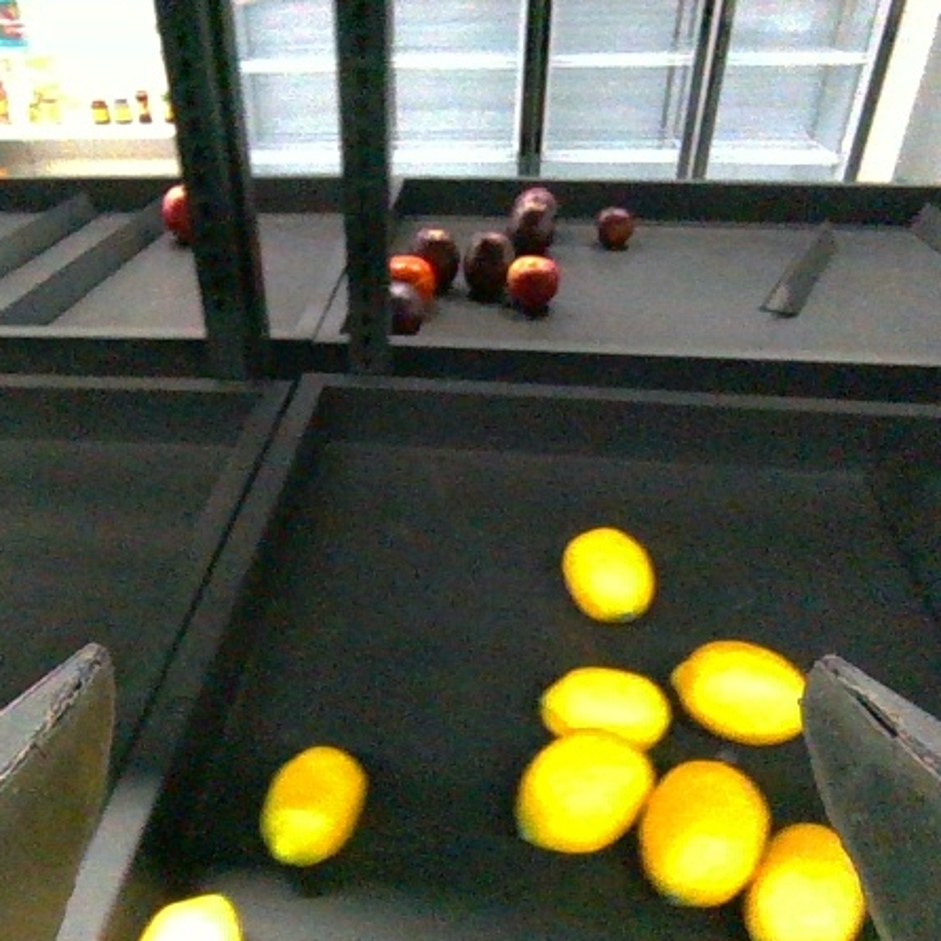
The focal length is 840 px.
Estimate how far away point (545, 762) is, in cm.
53.5
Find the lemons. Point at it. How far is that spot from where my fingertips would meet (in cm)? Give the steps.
Where the fingertips would meet: pixel (454, 682), depth ≈ 10.0 cm
Lemons: pixel (317, 804), depth ≈ 51.4 cm
Forward = object depth - fingertip depth = 51.4 - 10.0 = 41.4 cm
Right of the fingertips ≈ -5.1 cm
Down from the fingertips ≈ 16.8 cm
Straight-line distance = sqrt(forward^2 + right^2 + down^2) = sqrt(41.4^2 + (-5.1)^2 + 16.8^2) = 45.0 cm
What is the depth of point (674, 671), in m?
0.627
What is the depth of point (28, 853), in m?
0.080
